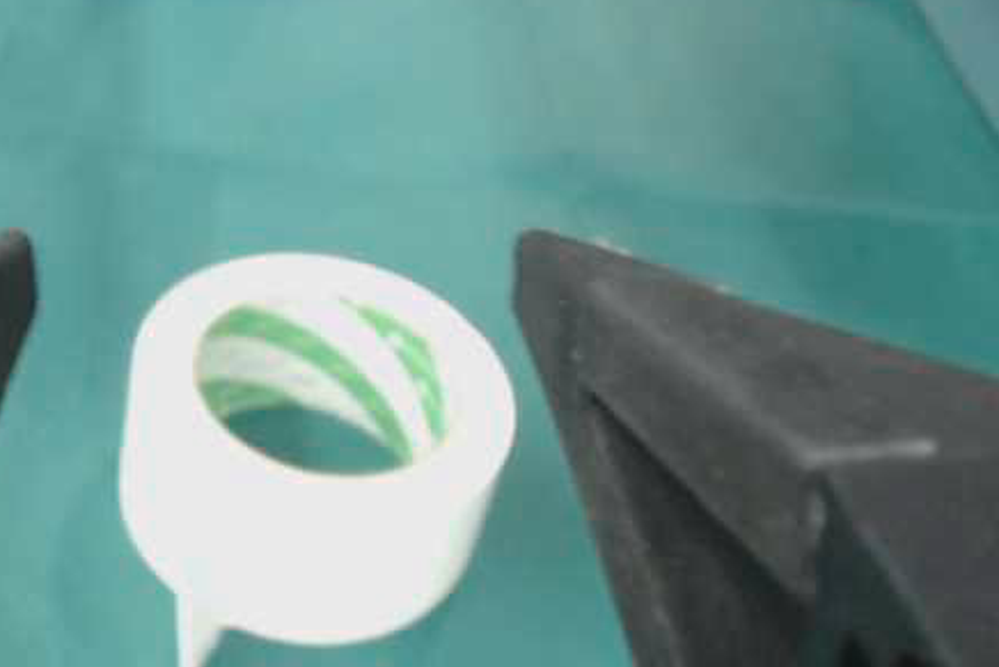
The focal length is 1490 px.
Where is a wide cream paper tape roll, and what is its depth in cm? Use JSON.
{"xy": [273, 551], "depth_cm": 36.2}
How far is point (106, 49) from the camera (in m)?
0.643
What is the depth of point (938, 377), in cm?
9.4
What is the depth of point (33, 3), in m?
0.665
